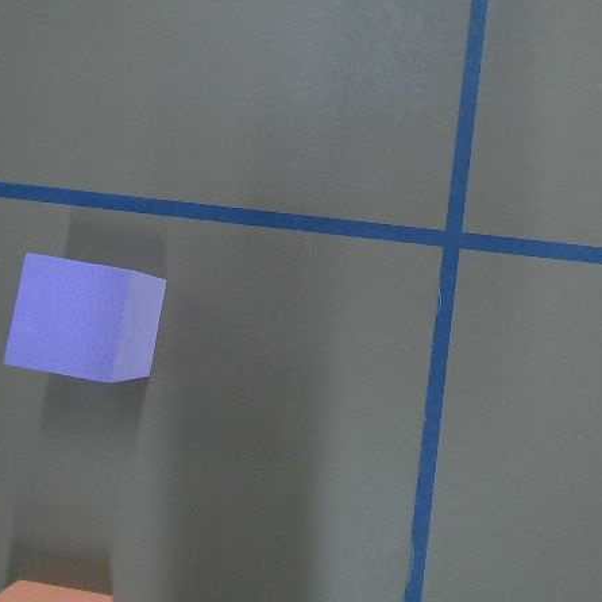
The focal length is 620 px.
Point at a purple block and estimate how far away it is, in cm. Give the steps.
Pixel: (87, 317)
Opposite edges: (15, 307), (156, 333)
Size in pixels = sqrt((156 - 15)^2 + (333 - 307)^2) = 143 px
Physical size ≈ 8.0 cm
Distance from the camera = focal length * physical size / size in pixels = 620 * 8.0 / 143 = 34.7 cm
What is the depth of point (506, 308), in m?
0.374
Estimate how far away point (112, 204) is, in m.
0.396
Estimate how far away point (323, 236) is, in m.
0.385
